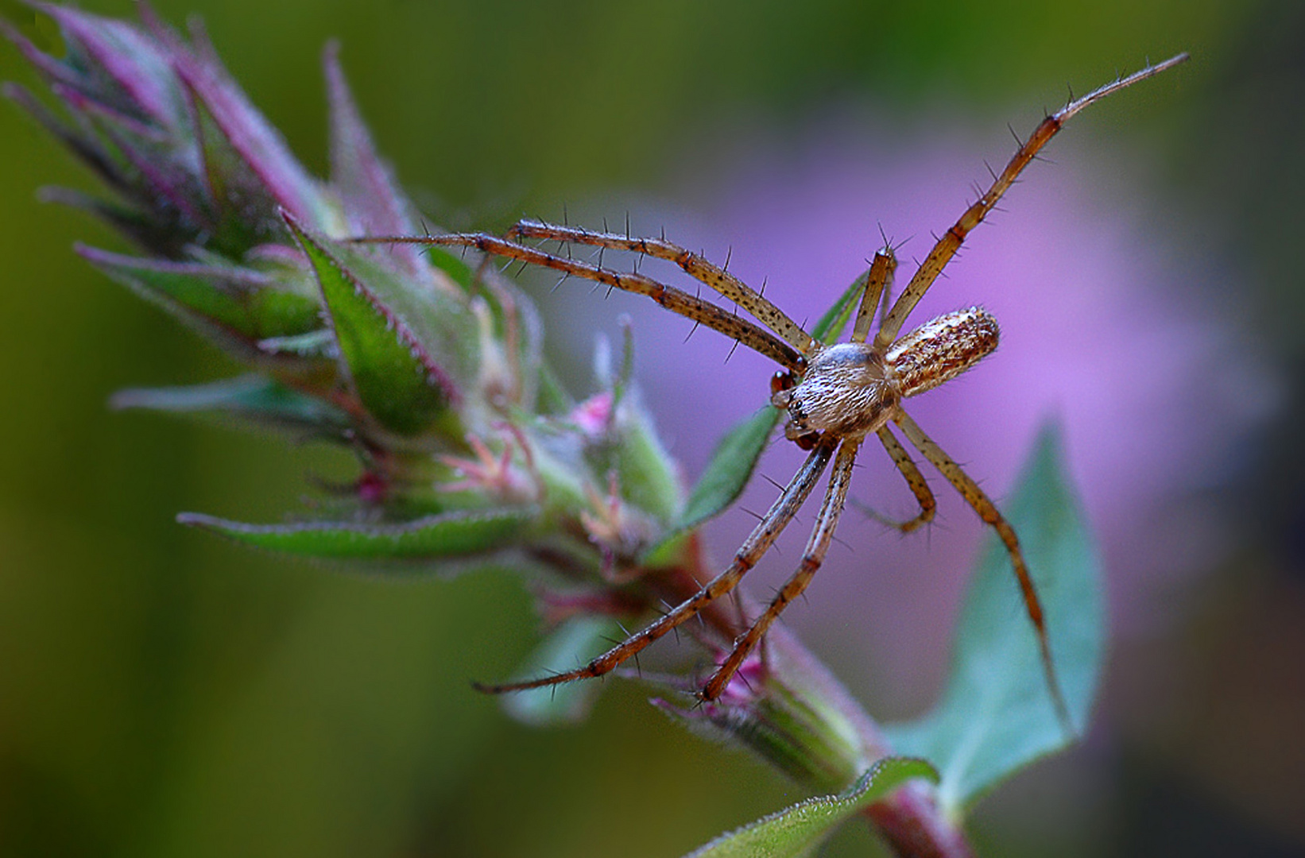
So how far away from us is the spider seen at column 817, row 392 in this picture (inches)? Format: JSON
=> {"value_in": 1.4}
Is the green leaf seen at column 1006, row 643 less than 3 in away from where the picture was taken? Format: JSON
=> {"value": true}
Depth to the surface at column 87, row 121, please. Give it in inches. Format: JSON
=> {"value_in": 1.1}
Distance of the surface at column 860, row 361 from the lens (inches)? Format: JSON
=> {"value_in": 1.4}
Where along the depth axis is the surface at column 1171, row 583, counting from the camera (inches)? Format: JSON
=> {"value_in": 1.9}
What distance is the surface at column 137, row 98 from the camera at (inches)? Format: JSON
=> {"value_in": 1.1}
